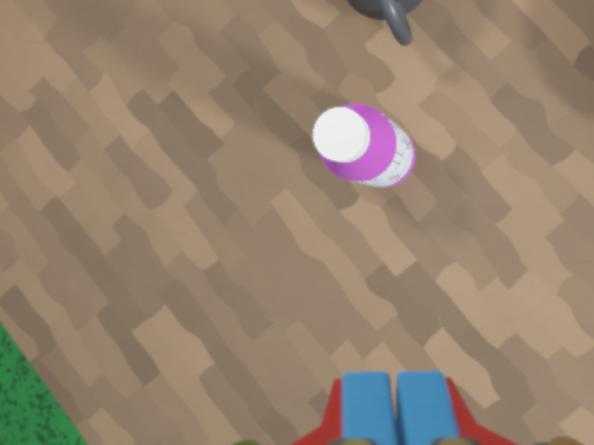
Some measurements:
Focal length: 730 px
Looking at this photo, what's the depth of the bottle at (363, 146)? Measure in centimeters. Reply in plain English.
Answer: 40.9 cm, roughly.
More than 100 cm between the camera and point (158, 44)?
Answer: no
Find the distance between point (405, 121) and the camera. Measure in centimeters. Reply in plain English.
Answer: Somewhere near 53.4 cm.
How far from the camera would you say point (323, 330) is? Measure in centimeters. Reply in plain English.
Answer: That's 55.3 cm.
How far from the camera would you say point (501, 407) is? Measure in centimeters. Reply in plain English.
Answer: I'd say 51.4 cm.
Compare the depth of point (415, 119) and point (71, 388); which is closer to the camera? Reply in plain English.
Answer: I'd say point (415, 119).
